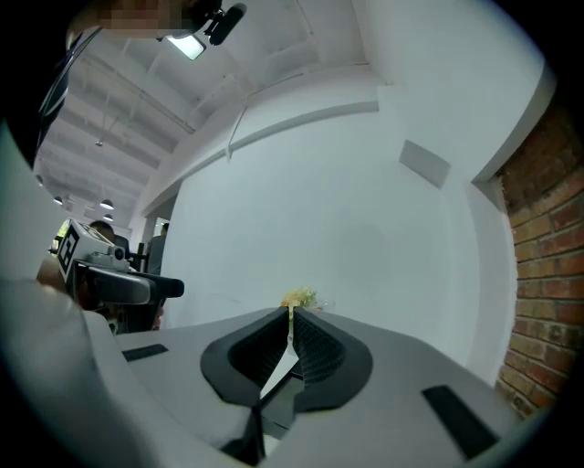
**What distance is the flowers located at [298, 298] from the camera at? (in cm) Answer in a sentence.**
From the viewpoint of this photo, the flowers located at [298, 298] is 40.4 cm away.

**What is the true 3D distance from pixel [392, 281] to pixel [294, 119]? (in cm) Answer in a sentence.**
Between pixel [392, 281] and pixel [294, 119], the distance is 117.2 cm.

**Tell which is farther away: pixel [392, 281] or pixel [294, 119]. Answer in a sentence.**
Seen from the camera, of pixel [392, 281] and pixel [294, 119] the further one is pixel [294, 119].

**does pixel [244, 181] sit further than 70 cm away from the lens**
yes

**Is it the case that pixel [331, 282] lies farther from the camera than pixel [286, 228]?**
no

